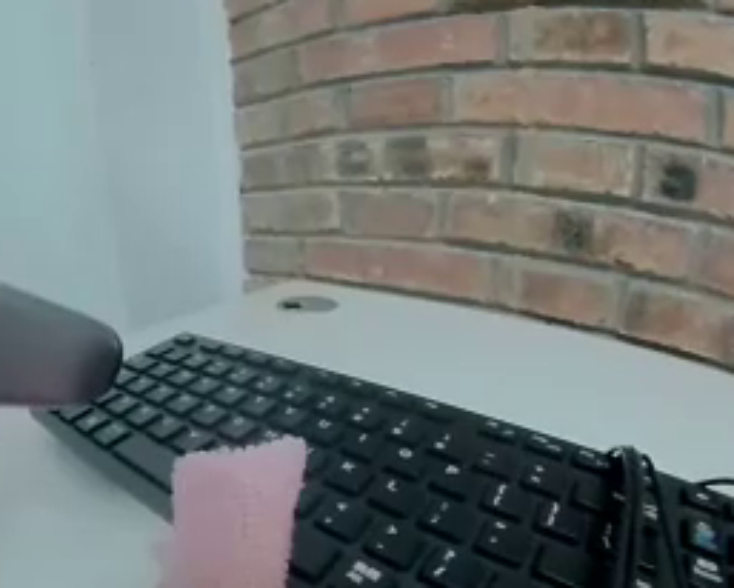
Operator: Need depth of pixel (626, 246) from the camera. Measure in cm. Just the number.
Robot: 40
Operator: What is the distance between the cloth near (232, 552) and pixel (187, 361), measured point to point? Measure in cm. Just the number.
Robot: 19
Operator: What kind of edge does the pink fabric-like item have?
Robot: A jagged, zigzag edge
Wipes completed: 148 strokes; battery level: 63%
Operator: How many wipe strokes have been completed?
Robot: 148 strokes
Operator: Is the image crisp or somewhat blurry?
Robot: Somewhat blurry
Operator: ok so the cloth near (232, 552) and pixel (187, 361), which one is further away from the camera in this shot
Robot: pixel (187, 361)
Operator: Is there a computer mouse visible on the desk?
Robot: No
